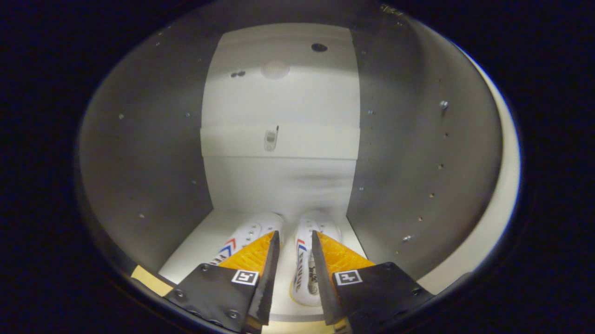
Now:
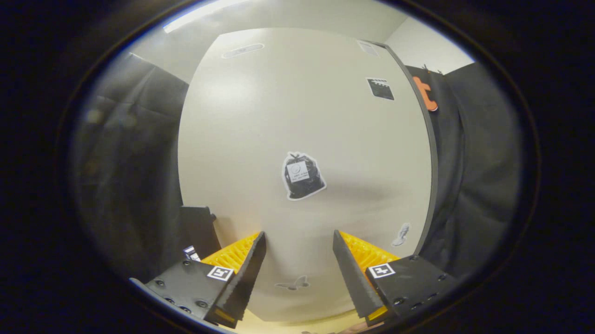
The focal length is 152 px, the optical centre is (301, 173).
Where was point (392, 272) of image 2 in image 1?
on the gripper
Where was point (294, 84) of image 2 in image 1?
out of view
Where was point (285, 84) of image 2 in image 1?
out of view
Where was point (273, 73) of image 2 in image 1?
out of view
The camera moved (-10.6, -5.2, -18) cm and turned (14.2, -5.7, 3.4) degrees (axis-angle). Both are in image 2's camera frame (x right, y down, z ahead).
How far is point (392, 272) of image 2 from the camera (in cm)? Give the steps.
Match in image 1: it moves with the camera, so can't triangulate
Estimated depth ≈ 5.6 cm
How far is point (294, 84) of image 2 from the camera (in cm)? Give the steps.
Match in image 1: out of view, so can't triangulate
Estimated depth ≈ 14.6 cm
